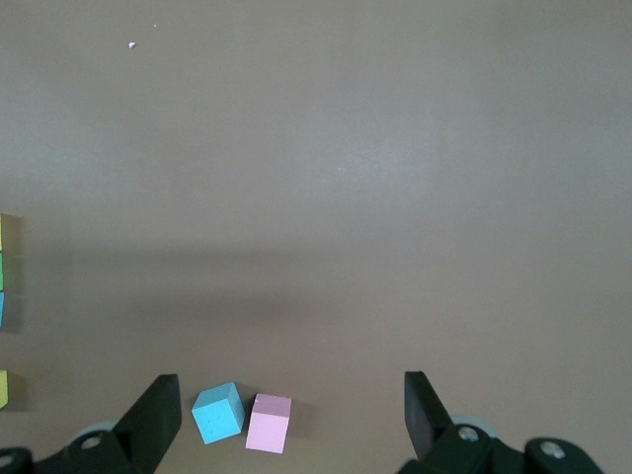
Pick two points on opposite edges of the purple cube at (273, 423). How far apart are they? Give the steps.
Actual size ≈ 5.8 cm
Edge pixels: (251, 420), (288, 426)
Apparent size = sqrt((288 - 251)^2 + (426 - 420)^2) = 37 px
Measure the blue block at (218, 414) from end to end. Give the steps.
Actual size ≈ 7.6 cm
Edge pixels: (210, 389), (226, 436)
Apparent size = sqrt((226 - 210)^2 + (436 - 389)^2) = 50 px
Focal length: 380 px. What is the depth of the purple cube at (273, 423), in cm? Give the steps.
Distance from the camera = focal length * actual size / apparent size = 380 * 5.8 / 37 = 59.6 cm
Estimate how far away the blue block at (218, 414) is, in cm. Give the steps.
Distance from the camera = focal length * actual size / apparent size = 380 * 7.6 / 50 = 57.8 cm
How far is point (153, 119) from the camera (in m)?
0.591
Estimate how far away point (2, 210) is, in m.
0.603
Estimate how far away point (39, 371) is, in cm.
63.4
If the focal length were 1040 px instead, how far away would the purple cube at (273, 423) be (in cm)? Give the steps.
Distance from the camera = focal length * actual size / apparent size = 1040 * 5.8 / 37 = 163.0 cm
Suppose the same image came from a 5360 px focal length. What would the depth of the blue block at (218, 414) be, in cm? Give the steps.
Distance from the camera = focal length * actual size / apparent size = 5360 * 7.6 / 50 = 814.7 cm
